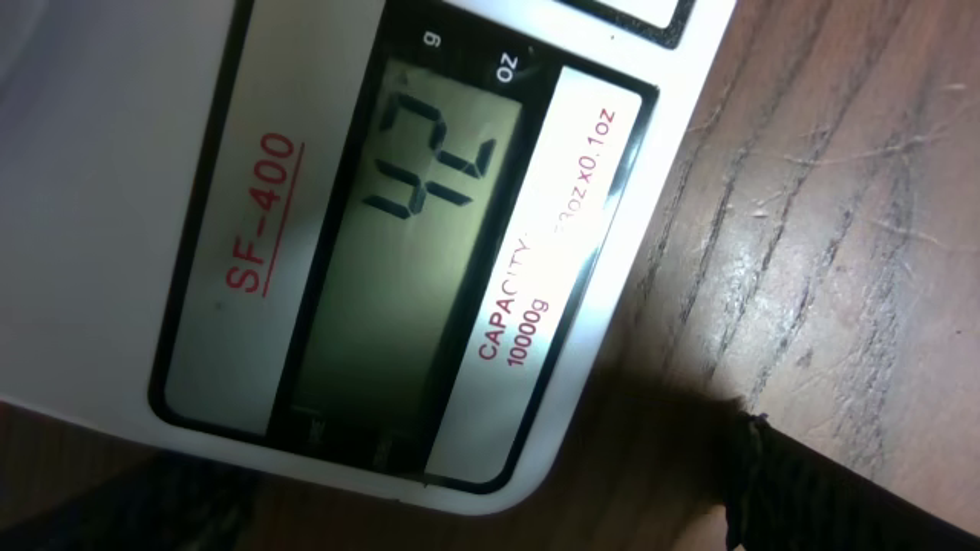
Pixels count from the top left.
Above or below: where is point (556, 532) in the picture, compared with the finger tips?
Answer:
Below
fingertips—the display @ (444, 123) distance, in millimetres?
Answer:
61mm
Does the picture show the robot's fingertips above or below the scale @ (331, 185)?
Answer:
Below
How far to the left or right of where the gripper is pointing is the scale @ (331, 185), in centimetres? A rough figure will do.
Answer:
Left 2cm
